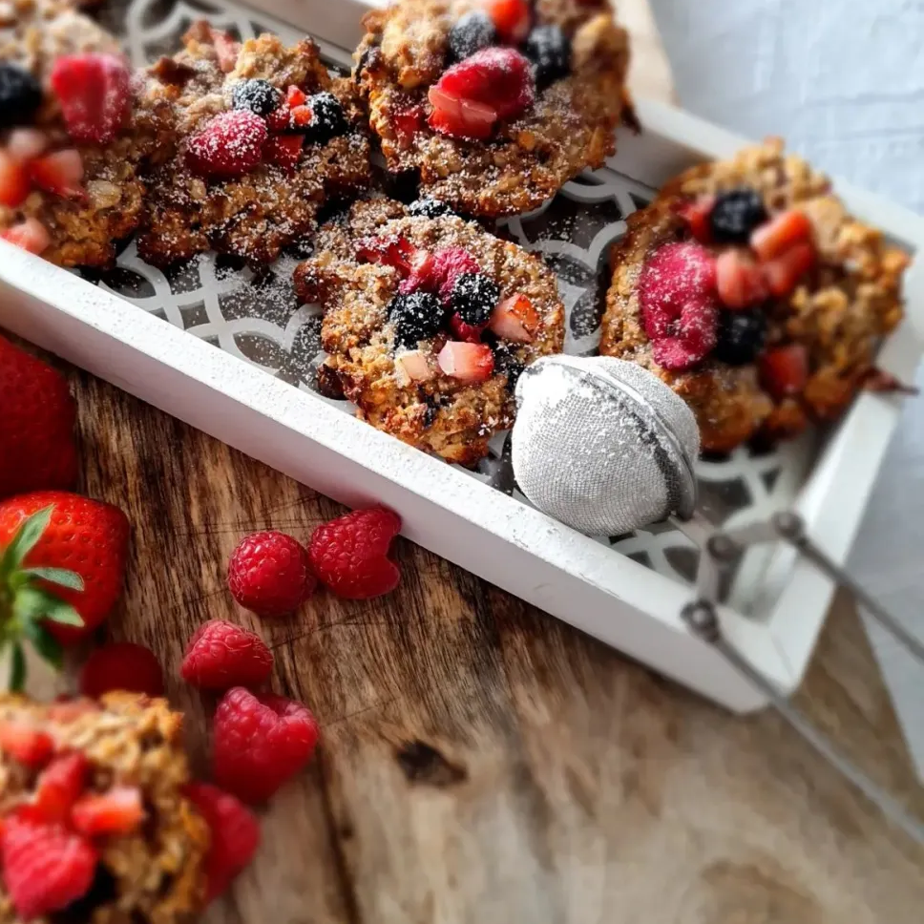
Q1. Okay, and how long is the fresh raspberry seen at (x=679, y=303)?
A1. 1.1 inches

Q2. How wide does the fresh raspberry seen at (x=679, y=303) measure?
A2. 0.7 inches

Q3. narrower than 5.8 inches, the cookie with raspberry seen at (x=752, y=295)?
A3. Yes

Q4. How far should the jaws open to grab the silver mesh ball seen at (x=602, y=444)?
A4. 1.8 inches

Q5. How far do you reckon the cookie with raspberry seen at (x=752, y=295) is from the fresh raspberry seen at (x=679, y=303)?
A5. 0.7 inches

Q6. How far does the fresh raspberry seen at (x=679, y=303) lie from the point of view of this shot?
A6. 14.0 inches

